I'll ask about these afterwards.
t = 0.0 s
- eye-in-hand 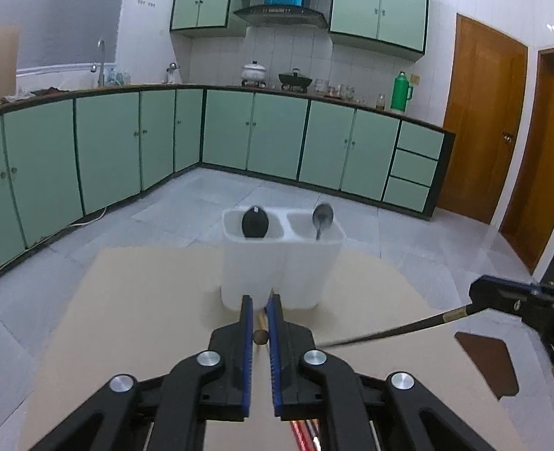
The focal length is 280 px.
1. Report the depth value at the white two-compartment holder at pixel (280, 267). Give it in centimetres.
34.7
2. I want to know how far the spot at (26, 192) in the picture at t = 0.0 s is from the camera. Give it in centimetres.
95.4
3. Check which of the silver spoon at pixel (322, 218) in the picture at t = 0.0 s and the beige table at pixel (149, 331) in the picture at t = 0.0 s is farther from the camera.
silver spoon
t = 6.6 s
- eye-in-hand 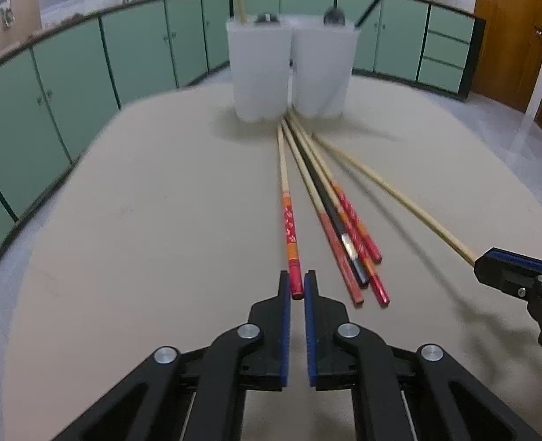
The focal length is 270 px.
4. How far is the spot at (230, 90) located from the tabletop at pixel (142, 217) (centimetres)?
27.9
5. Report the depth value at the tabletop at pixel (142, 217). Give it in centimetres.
21.9
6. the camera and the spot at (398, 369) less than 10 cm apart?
yes
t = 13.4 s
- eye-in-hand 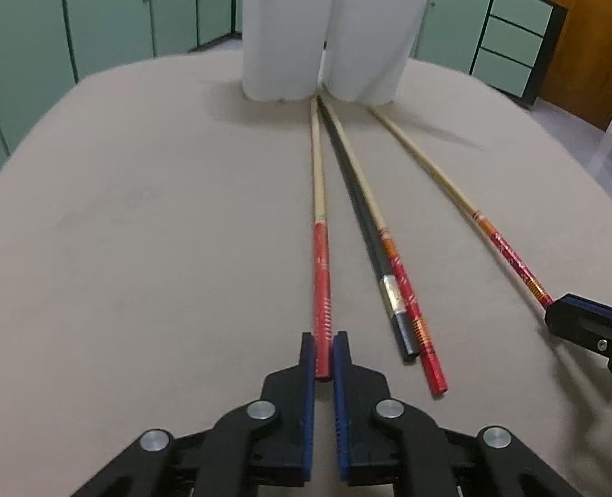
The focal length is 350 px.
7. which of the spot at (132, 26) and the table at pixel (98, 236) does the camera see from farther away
spot at (132, 26)
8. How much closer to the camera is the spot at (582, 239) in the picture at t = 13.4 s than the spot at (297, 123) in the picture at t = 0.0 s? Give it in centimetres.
199.7
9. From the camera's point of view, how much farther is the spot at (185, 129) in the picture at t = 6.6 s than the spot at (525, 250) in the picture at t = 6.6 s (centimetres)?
15.2
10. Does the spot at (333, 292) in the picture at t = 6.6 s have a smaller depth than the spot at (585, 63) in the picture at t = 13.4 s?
yes
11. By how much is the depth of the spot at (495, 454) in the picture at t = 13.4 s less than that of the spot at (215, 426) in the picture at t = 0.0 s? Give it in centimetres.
16.3
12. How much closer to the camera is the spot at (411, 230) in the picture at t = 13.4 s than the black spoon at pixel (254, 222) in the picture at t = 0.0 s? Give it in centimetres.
17.8
